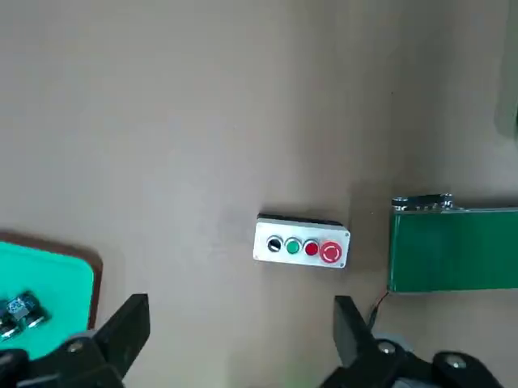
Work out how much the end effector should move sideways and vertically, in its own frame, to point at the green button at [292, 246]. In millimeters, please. Go 59 millimeters right and 86 millimeters down.
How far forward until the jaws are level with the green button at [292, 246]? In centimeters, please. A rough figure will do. 39 centimeters more.
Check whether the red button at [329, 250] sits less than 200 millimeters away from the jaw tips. No.
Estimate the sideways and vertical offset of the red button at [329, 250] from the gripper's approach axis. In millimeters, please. You'd move 123 millimeters right and 91 millimeters down.
